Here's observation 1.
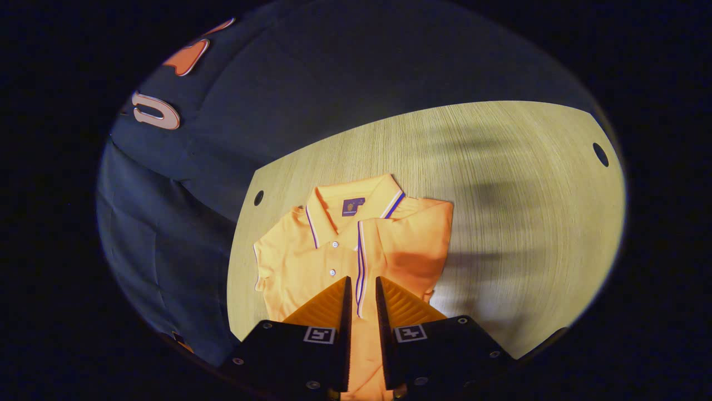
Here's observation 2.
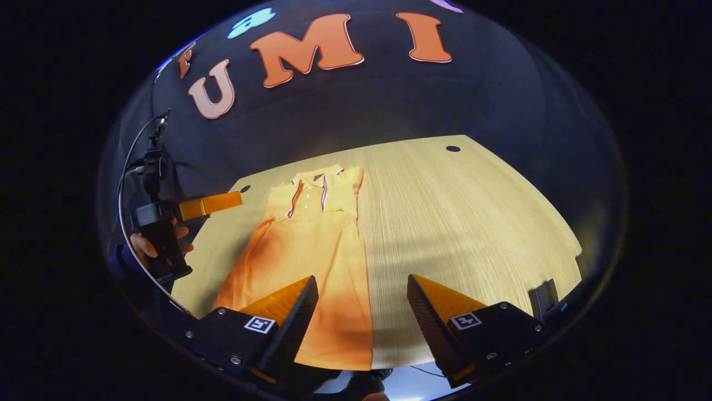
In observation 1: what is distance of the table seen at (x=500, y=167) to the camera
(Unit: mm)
162 millimeters
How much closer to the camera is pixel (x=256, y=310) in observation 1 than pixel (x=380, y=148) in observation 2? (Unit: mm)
318 millimeters
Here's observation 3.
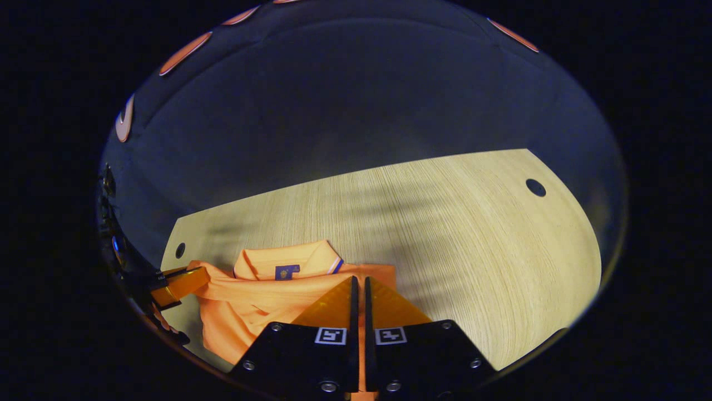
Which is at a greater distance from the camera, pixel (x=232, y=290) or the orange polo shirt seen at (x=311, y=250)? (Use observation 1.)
pixel (x=232, y=290)
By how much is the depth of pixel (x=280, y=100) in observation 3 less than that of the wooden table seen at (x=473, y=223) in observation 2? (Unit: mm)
118 millimeters
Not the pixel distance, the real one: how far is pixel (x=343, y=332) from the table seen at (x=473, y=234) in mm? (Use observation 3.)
206 millimeters
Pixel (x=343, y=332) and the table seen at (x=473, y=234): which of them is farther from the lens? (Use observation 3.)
the table seen at (x=473, y=234)
